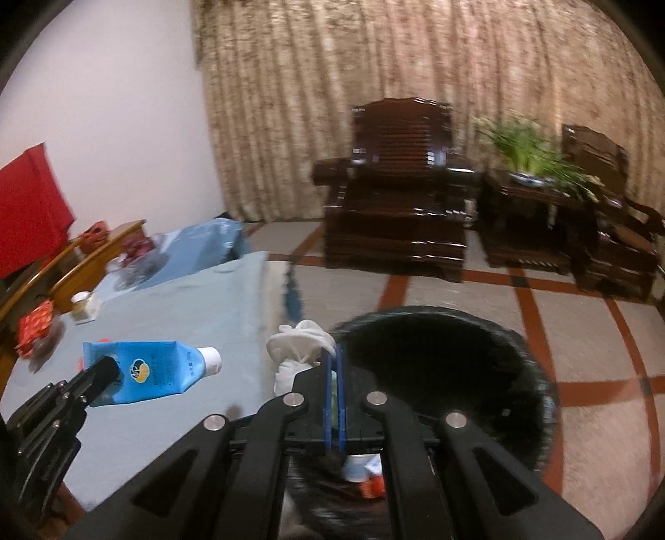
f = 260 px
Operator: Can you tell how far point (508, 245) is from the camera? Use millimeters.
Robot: 1276
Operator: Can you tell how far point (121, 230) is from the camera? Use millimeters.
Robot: 1252
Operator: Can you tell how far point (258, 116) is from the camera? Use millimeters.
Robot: 1919
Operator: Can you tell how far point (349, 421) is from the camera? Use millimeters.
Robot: 72
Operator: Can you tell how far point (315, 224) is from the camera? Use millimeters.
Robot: 2239
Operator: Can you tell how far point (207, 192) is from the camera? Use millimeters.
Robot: 2305
